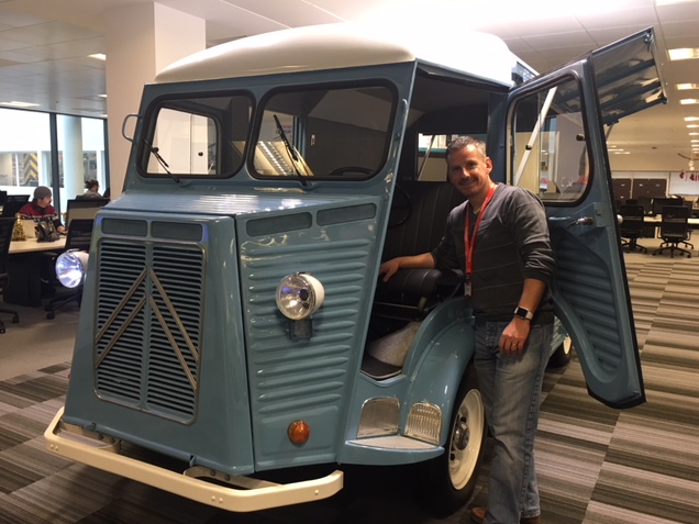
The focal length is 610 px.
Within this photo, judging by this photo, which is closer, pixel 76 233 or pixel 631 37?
pixel 631 37

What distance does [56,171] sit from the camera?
50.2 ft

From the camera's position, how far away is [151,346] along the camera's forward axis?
2.30m

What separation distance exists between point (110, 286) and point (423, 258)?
1430mm

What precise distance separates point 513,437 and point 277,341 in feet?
3.46

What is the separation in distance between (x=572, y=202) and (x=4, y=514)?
9.65ft

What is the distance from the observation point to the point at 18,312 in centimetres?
706

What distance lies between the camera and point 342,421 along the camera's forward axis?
228 centimetres

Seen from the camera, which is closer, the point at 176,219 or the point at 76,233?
the point at 176,219

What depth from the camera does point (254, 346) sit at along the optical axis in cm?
216

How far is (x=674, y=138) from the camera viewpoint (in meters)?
20.6

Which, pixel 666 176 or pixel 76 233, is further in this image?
pixel 666 176

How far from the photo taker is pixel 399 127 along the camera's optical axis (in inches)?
99.4

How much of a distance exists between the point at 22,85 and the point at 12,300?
5.68m

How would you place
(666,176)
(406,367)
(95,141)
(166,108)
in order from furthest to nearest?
(666,176) > (95,141) > (166,108) > (406,367)

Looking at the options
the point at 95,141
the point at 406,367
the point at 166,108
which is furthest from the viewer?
the point at 95,141

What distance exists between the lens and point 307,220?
2.31 m

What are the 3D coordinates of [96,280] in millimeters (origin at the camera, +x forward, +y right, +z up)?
(2465, -1028, -76)

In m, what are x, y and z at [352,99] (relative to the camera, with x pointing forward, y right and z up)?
(2.82, 0.01, 0.76)

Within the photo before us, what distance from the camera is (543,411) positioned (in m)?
4.11

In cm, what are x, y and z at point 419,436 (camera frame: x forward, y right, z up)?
(250, 29, -72)

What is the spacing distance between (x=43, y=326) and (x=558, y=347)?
16.9 ft

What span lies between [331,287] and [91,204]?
6105 millimetres
